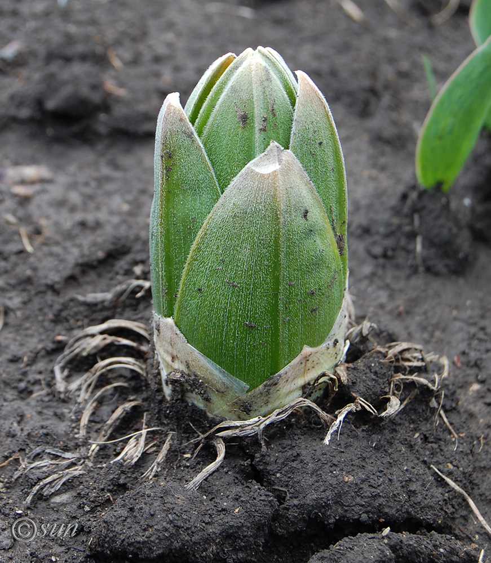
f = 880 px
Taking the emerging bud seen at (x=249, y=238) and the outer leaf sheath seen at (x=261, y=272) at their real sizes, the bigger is the emerging bud.
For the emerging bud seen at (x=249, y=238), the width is 44 millimeters.
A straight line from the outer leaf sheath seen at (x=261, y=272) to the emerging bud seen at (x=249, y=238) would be 8 millimeters long.
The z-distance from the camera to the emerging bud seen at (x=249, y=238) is 192 millimeters.
